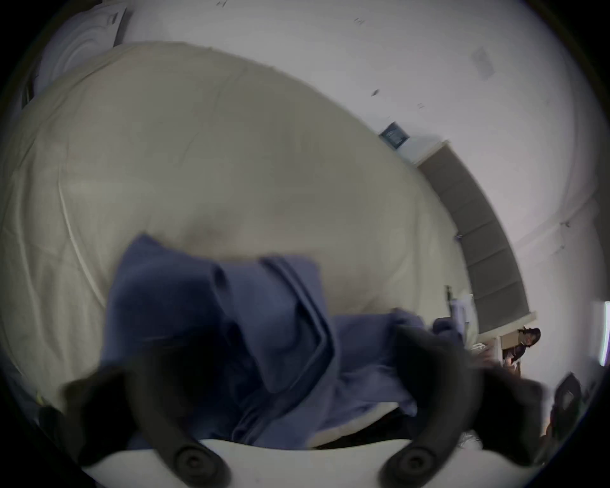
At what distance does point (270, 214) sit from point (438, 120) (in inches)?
53.19

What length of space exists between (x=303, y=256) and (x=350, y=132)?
51.0cm

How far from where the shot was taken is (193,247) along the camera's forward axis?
129 mm

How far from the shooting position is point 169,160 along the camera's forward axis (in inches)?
5.51

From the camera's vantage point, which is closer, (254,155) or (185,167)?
(185,167)

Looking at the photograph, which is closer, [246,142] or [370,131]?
[246,142]

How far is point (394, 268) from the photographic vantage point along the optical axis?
290mm

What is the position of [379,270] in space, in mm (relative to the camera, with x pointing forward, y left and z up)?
(260, -113, -39)

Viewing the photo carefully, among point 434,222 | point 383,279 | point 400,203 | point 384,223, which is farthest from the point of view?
point 434,222

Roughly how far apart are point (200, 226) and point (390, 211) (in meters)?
0.377

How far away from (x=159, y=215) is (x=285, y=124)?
0.900 feet

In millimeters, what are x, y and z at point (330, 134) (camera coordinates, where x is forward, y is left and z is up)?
(386, -61, 270)

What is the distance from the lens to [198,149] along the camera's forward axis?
0.165 metres

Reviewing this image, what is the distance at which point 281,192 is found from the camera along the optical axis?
208 mm

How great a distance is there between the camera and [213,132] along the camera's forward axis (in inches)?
7.32

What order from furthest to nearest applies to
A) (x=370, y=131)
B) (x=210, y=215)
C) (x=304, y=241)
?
(x=370, y=131), (x=304, y=241), (x=210, y=215)

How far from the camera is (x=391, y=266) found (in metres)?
0.287

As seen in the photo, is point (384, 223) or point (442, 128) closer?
point (384, 223)

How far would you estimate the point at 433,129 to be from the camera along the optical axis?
0.852m

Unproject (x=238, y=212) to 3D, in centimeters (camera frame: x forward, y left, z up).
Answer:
(16.6, 6.5, 3.2)

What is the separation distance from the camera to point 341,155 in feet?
1.174

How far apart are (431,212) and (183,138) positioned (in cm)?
84.8

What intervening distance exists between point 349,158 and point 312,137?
104 millimetres
